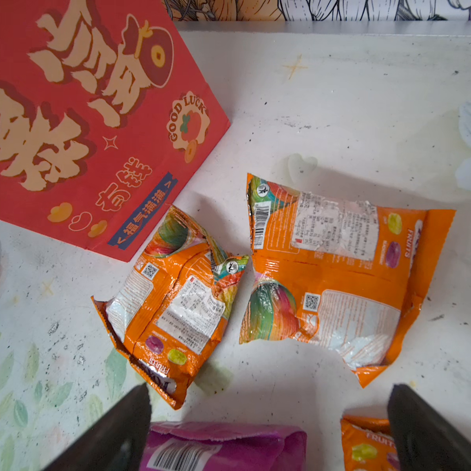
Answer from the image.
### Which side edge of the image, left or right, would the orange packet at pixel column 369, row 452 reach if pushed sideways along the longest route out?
left

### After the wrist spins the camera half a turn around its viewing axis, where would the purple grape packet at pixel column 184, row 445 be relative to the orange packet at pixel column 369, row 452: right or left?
right

